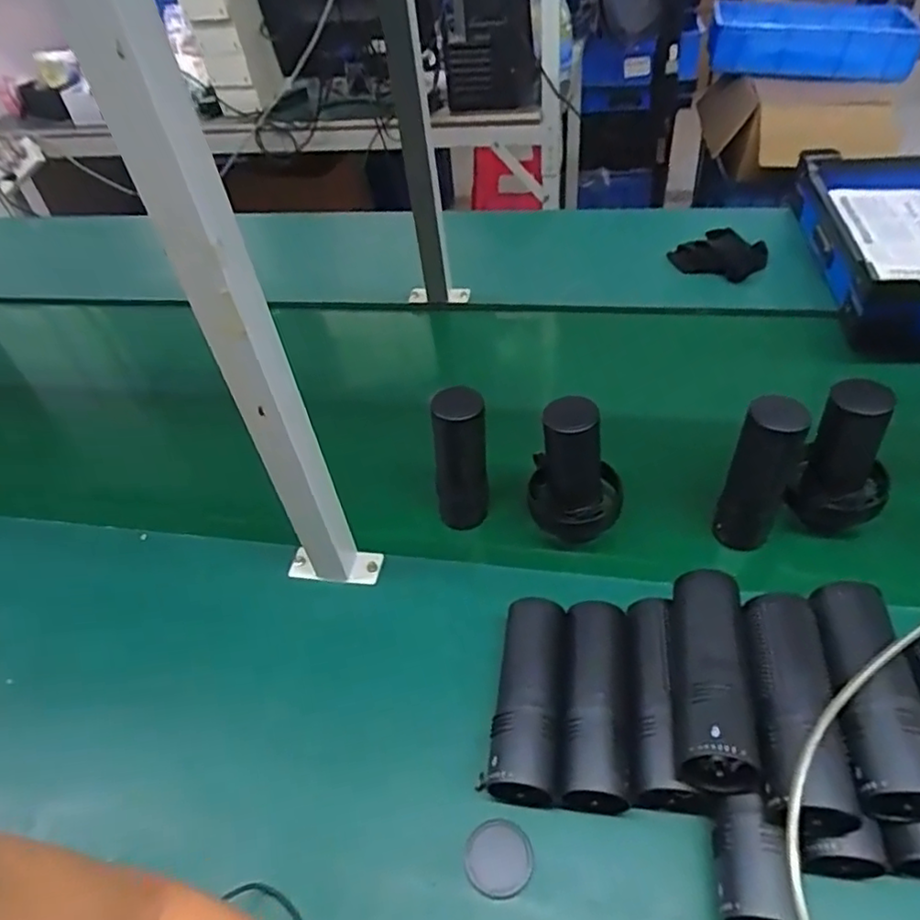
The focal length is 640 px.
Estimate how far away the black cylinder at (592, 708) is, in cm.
54.5
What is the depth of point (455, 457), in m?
0.67
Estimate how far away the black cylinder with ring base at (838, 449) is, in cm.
62.5
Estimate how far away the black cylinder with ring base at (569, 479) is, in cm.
67.6
